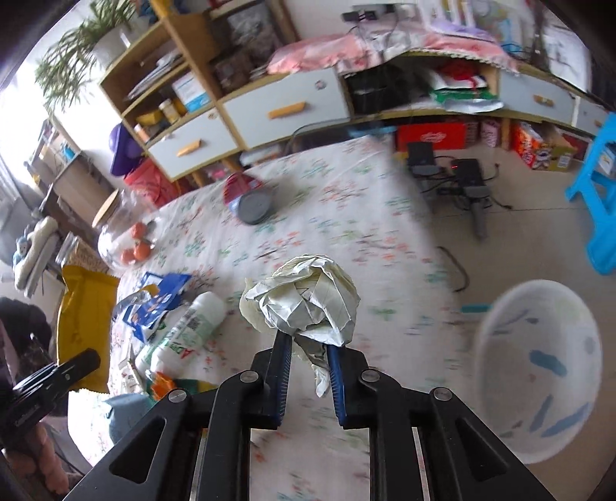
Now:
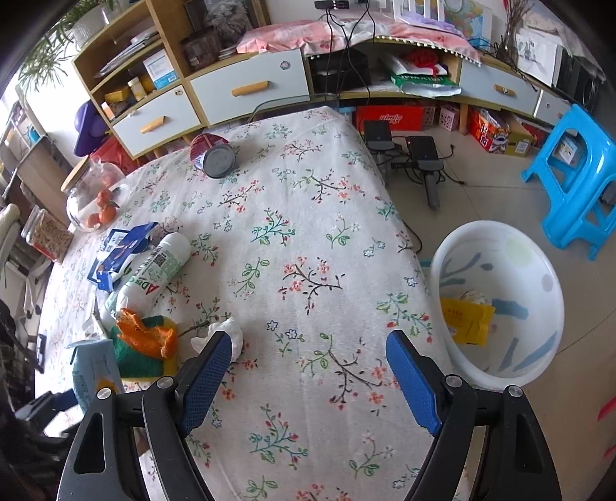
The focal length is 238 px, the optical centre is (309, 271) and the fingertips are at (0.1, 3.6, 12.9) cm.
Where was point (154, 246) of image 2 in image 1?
[188, 302]
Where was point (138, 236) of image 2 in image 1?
[172, 290]
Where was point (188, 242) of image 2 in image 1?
[223, 302]
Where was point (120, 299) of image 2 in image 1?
[154, 361]
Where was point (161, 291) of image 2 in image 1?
[196, 351]
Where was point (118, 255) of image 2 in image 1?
[152, 308]
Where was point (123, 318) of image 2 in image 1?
[158, 381]
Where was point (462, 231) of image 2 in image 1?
[515, 293]
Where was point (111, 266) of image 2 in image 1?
[145, 321]
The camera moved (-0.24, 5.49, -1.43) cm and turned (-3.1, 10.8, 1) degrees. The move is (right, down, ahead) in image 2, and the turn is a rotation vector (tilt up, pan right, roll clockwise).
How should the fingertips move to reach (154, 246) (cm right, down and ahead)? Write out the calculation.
Same point in image 1: (188, 302)
Lens distortion: too large to triangulate
Depth by eye ≈ 23.0 cm
Right of the camera ≈ -17.8 cm
Down from the camera ≈ -2.9 cm
Offset = (right, down, depth) − fingertips = (-17.8, -2.9, 23.0) − (0.1, 3.6, 12.9) = (-17.9, -6.5, 10.1) cm
Between the fingers? no
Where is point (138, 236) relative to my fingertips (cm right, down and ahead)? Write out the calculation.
Same point in image 1: (172, 290)
Lens distortion: too large to triangulate
Depth by eye ≈ 23.3 cm
Right of the camera ≈ -20.8 cm
Down from the camera ≈ -4.2 cm
Offset = (right, down, depth) − fingertips = (-20.8, -4.2, 23.3) − (0.1, 3.6, 12.9) = (-20.9, -7.8, 10.4) cm
Between the fingers? no
